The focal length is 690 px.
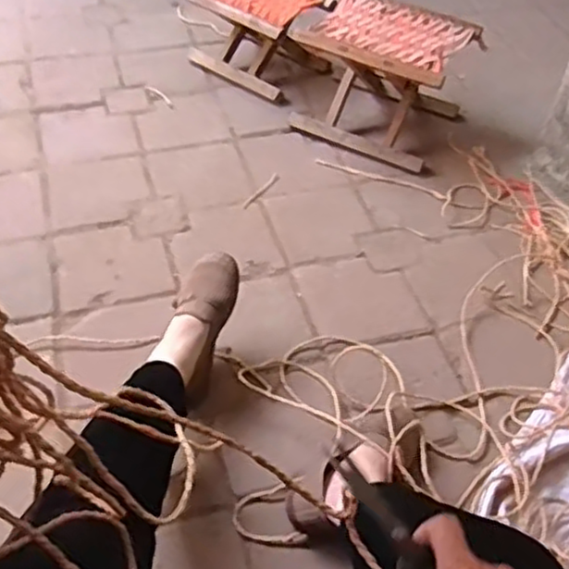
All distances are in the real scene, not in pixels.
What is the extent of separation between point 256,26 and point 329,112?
256mm

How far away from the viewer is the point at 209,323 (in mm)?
1030

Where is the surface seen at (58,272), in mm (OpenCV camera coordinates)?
(-402, -22, 1252)

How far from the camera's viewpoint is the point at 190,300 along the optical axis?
104.3 centimetres

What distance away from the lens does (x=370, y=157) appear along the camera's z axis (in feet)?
5.02

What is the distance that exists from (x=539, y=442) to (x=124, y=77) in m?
1.28

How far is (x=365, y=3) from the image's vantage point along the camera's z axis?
5.079 feet

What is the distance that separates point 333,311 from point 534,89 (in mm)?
941

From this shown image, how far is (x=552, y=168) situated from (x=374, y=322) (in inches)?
24.69

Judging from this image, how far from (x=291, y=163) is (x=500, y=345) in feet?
1.97

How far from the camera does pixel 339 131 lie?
156.0 centimetres

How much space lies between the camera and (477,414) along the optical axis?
1106 millimetres

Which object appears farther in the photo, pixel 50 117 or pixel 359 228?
pixel 50 117

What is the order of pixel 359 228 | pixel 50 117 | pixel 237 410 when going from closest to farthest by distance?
1. pixel 237 410
2. pixel 359 228
3. pixel 50 117

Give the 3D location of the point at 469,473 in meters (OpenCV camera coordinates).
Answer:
(0.279, 0.283, 1.027)

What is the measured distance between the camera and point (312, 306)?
1219mm

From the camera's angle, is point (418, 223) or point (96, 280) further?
point (418, 223)

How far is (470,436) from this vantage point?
3.532 feet

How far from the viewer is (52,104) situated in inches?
63.87

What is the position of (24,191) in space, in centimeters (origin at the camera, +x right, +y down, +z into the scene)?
(-52.4, -18.9, 141.6)

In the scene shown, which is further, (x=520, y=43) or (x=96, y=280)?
(x=520, y=43)

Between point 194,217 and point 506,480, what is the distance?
752mm

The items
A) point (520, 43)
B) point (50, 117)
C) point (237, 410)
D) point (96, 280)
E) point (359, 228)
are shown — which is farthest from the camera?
point (520, 43)
